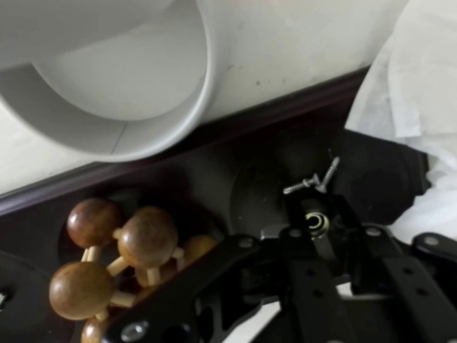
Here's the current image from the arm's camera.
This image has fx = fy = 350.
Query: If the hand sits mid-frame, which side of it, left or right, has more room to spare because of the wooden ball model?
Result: Right.
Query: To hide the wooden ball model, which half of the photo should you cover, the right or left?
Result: Left.
